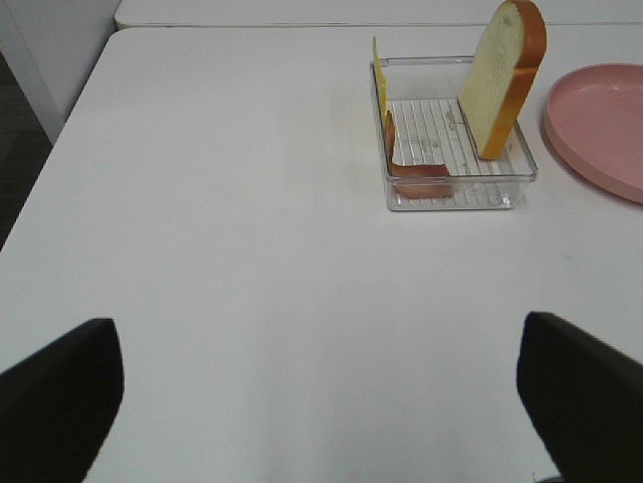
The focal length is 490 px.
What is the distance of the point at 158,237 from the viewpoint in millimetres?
447

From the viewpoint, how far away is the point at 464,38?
0.663 m

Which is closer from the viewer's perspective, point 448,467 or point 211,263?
point 448,467

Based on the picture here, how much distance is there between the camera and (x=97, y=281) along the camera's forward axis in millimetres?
417

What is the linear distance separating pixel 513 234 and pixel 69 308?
383 mm

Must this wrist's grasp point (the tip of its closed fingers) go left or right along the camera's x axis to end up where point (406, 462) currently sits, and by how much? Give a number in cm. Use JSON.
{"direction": "right", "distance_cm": 5.7}

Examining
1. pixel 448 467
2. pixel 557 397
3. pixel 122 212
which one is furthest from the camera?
pixel 122 212

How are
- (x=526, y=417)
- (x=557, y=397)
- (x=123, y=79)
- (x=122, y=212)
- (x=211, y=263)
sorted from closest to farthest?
(x=557, y=397) → (x=526, y=417) → (x=211, y=263) → (x=122, y=212) → (x=123, y=79)

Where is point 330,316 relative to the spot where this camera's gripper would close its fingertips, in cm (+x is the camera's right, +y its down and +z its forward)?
(0.8, 4.6, 27.4)

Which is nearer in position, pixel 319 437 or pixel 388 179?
pixel 319 437

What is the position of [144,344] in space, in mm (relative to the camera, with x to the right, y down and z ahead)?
(-134, 95, 380)

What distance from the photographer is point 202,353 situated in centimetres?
37.5

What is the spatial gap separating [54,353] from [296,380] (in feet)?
0.924

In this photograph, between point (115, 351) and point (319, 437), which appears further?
point (319, 437)

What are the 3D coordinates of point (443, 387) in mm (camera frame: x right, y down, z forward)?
(89, 121, 358)

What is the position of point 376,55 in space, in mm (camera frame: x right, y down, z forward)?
(61, -176, 537)

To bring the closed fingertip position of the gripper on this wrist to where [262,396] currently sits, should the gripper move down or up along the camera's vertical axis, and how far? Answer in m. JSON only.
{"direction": "down", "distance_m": 0.094}

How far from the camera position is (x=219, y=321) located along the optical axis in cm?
39.2

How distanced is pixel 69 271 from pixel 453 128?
0.407 meters

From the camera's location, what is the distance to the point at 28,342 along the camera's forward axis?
38.1cm

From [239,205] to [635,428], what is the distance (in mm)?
414

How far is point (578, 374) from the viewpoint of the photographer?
9.8cm

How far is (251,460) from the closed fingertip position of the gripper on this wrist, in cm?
24.5

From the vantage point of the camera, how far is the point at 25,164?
1.584 meters

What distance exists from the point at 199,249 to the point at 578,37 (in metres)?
0.570

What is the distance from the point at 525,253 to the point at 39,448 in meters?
0.419

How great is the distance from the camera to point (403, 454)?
329 millimetres
